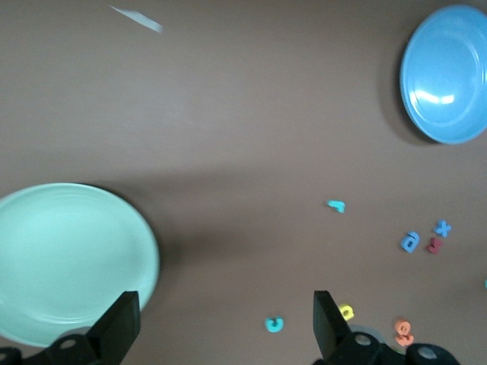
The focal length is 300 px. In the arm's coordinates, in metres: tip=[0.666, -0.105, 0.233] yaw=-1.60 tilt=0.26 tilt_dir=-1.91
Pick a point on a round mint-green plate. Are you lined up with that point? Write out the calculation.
Round mint-green plate: pixel (78, 247)
Spot straight below the gripper: (193, 203)
Offset right in the picture: about -0.143 m
Offset up in the picture: about -0.043 m
Picture right, in the arm's axes = (cos(yaw), sin(yaw)) = (cos(-1.60), sin(-1.60)) = (-0.029, -1.000)
Picture up, in the arm's axes = (-sin(yaw), cos(yaw)) = (1.000, -0.029)
Move = offset right * picture right + offset up * picture up = -0.143 * (-0.029, -1.000) + (-0.043) * (1.000, -0.029) = (-0.039, 0.144) m
Target = tip + move = (0.666, -0.105) + (-0.039, 0.144) = (0.627, 0.039) m
Length of the move = sqrt((-0.039)^2 + 0.144^2) = 0.149 m
Lined up (within 0.02 m)? 0.149 >= 0.02, so no
